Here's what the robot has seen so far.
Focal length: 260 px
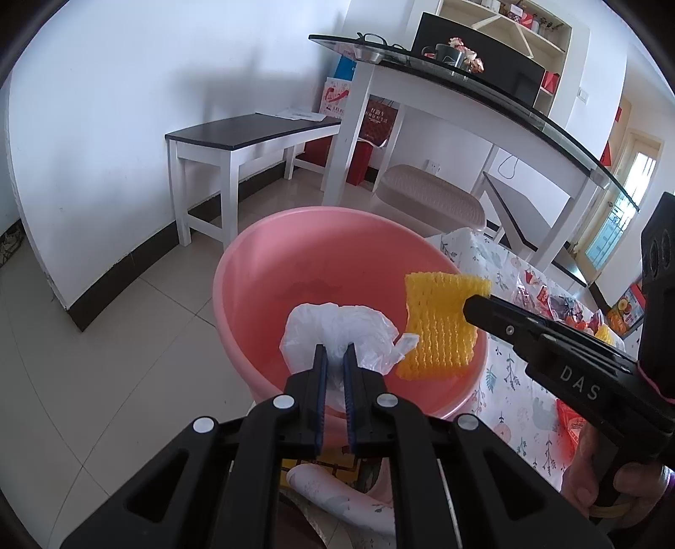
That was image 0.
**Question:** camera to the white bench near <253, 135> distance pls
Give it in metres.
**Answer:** 0.669 m

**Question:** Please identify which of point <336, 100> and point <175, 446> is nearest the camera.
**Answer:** point <175, 446>

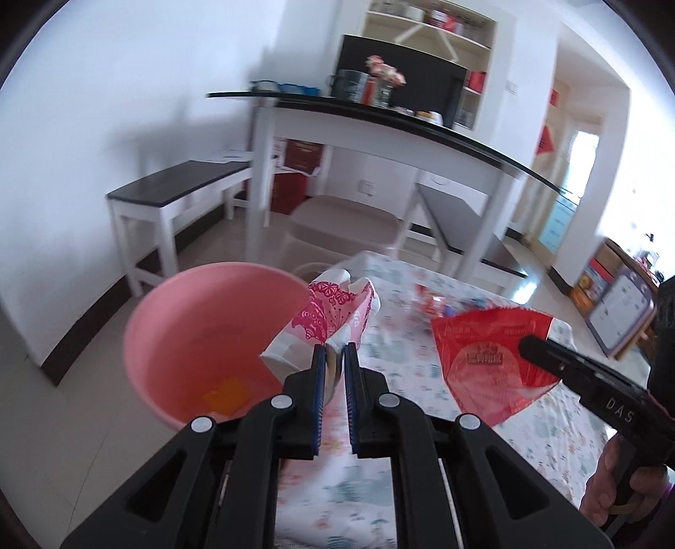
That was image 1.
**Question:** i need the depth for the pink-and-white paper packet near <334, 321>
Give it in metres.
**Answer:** 0.143 m

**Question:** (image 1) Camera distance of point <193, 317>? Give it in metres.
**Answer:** 0.312 m

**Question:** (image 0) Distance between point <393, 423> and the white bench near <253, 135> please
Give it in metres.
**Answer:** 0.825 m

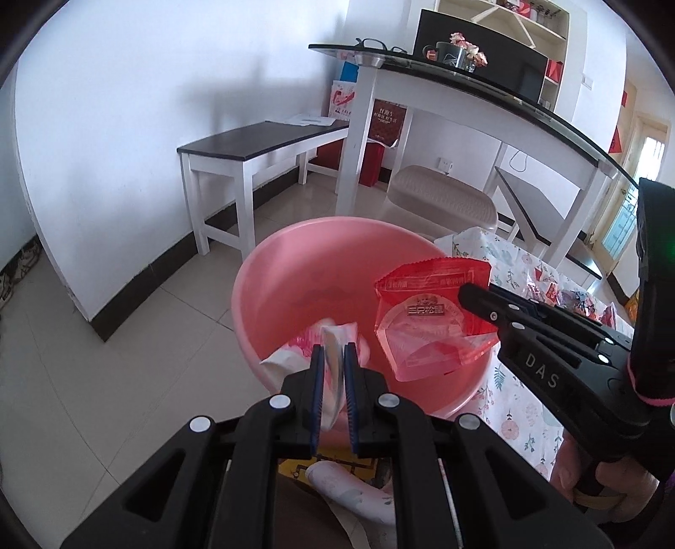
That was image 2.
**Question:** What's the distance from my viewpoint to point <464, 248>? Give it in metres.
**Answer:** 0.406 m

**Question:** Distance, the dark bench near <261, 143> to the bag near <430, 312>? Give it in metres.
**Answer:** 0.770 m

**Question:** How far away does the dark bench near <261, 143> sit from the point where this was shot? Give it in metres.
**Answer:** 0.708 m

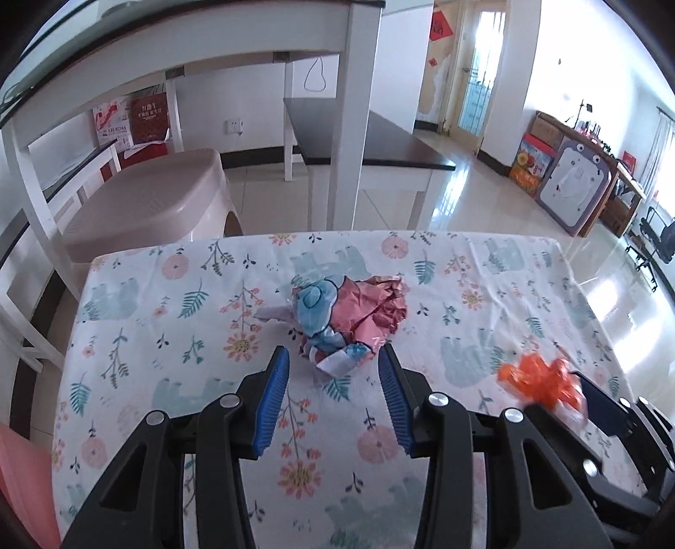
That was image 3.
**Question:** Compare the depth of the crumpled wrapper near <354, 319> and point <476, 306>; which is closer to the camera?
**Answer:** the crumpled wrapper near <354, 319>

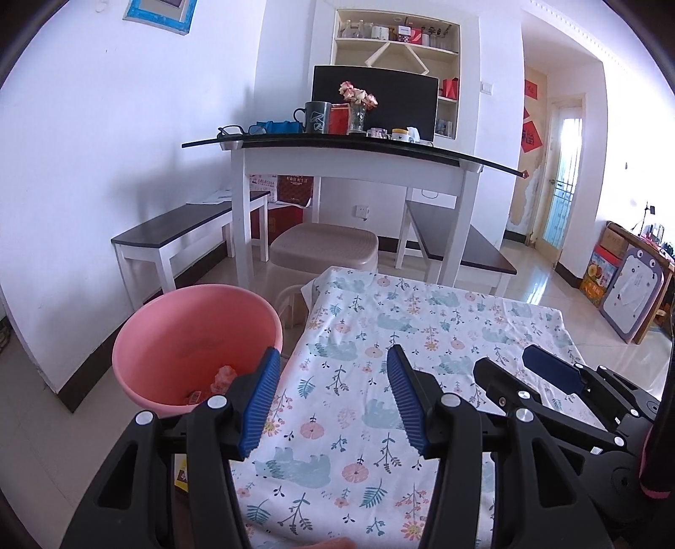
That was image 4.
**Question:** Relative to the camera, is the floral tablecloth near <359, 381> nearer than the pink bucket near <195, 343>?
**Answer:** yes

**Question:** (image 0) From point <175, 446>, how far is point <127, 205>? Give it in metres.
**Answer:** 0.868 m

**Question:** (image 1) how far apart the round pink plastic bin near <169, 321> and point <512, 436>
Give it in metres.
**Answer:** 0.445 m

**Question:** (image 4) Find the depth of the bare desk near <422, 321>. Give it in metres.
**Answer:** 0.400 m

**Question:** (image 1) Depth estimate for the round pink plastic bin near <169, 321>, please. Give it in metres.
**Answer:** 0.271 m

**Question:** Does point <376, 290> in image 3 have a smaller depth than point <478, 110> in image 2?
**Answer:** yes

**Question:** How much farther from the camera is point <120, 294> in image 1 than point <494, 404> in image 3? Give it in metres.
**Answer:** 0.647 m

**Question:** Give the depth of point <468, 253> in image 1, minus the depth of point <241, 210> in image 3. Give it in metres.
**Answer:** -0.455 m

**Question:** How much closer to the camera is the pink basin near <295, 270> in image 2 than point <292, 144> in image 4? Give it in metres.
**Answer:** 0.278 m

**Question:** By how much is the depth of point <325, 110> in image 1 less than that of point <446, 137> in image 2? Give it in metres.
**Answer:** 0.904 m

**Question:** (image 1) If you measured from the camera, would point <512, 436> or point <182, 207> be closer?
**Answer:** point <512, 436>

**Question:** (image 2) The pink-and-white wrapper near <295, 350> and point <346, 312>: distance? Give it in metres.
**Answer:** 0.232 m

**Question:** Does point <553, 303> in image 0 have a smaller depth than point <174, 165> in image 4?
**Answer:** yes

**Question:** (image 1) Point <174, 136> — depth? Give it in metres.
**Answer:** 0.833 m

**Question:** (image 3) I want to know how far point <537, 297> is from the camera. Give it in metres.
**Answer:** 0.196 m

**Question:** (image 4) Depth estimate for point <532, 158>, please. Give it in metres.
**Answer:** 2.163 m

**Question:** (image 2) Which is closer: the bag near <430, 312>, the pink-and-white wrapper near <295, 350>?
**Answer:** the pink-and-white wrapper

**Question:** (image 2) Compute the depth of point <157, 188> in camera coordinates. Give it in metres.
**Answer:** 0.660 m

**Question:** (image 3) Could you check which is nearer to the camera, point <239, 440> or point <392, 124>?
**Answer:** point <239, 440>

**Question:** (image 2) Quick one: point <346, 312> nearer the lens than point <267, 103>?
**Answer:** yes

